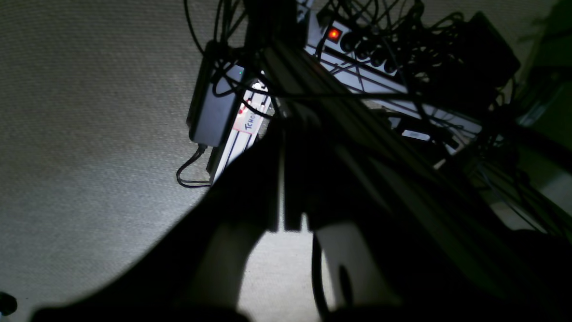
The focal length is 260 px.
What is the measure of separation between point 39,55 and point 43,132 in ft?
0.56

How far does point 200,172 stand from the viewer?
0.72 meters

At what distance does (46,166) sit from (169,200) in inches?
11.01

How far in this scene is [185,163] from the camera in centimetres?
67.4

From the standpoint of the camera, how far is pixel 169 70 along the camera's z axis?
21.96 inches

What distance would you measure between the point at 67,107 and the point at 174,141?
21.7 centimetres

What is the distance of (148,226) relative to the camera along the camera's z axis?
0.78 m

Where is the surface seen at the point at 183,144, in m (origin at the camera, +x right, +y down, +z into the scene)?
(-0.254, -0.041, 0.658)

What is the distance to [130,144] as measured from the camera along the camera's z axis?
0.63m

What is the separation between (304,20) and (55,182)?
0.69 metres

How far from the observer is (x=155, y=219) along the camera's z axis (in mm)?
767

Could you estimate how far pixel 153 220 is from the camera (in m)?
0.77

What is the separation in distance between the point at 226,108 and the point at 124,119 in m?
0.25

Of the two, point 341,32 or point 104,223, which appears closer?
point 341,32

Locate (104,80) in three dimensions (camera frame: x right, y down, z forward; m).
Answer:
(-0.371, -0.165, 0.544)

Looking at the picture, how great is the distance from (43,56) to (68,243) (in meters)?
0.52

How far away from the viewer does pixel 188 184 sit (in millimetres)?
716

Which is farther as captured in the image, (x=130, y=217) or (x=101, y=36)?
(x=130, y=217)

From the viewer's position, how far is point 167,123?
621 mm

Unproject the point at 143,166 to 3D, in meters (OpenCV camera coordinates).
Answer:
(-0.357, 0.013, 0.667)

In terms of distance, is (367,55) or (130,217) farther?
(130,217)
